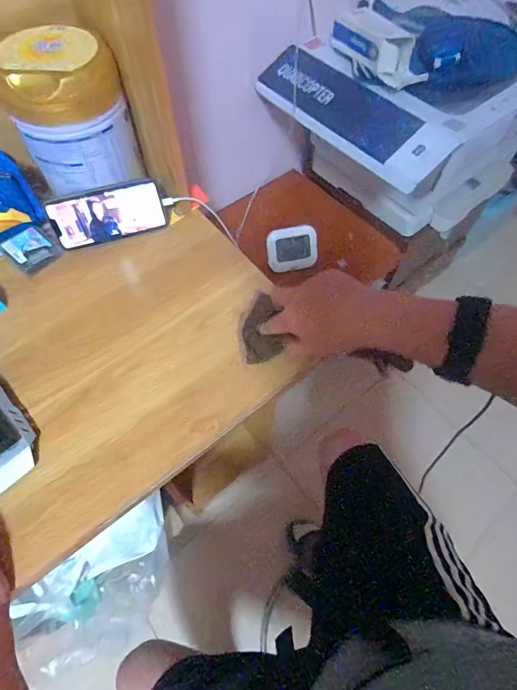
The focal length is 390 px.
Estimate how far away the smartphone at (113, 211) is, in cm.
51.7
